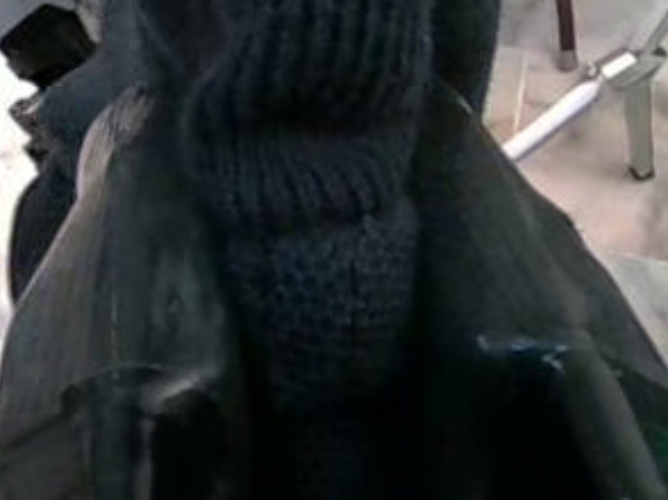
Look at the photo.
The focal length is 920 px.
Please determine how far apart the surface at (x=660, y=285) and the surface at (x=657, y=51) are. 310 millimeters
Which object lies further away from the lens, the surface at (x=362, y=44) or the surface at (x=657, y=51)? The surface at (x=657, y=51)
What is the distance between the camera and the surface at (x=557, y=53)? 1267 millimeters
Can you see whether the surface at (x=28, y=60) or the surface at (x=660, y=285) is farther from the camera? The surface at (x=660, y=285)
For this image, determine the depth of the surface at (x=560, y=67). 1256 millimeters
